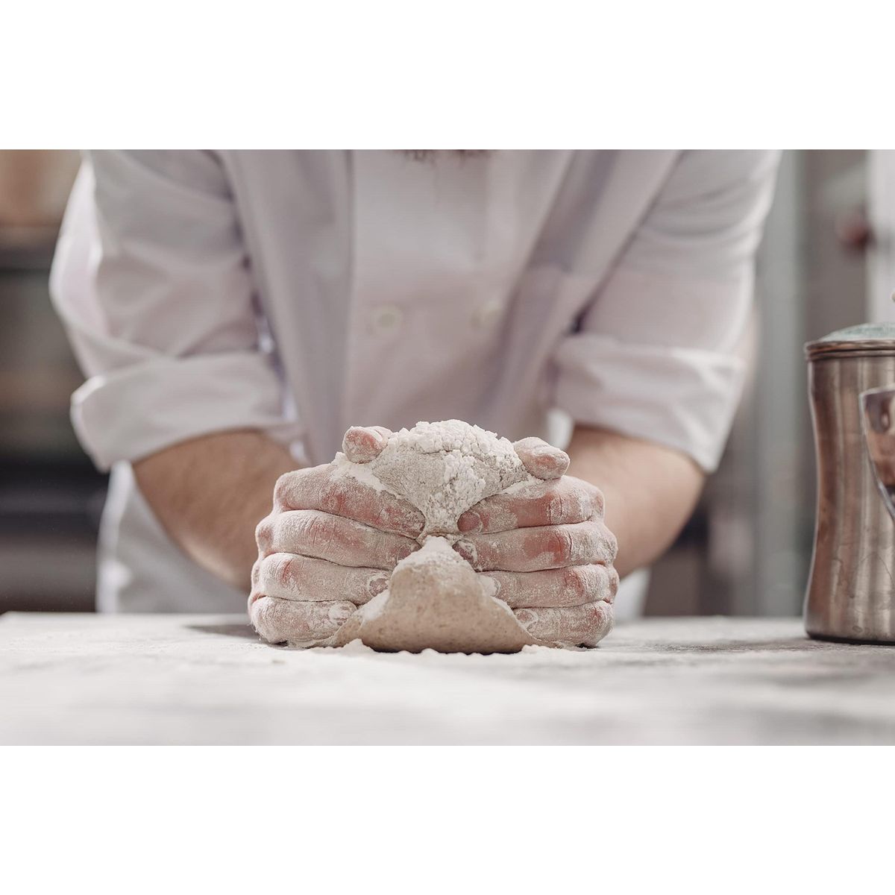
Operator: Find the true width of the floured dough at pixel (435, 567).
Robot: 120 millimetres.
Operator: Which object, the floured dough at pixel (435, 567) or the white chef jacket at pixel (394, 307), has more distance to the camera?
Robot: The white chef jacket.
